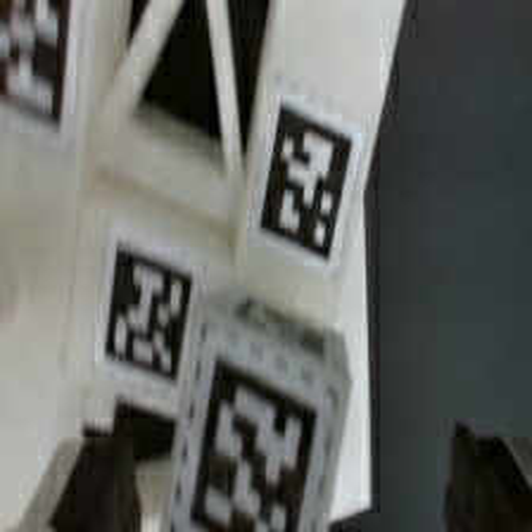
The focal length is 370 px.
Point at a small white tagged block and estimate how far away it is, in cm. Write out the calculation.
Position in the image: (257, 440)
Opposite edges: (182, 409), (341, 435)
Size in pixels = sqrt((341 - 182)^2 + (435 - 409)^2) = 161 px
True size ≈ 3.3 cm
Distance from the camera = focal length * true size / size in pixels = 370 * 3.3 / 161 = 7.6 cm
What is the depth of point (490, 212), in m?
0.211
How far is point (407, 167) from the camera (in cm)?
20.2
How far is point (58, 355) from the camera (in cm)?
10.8
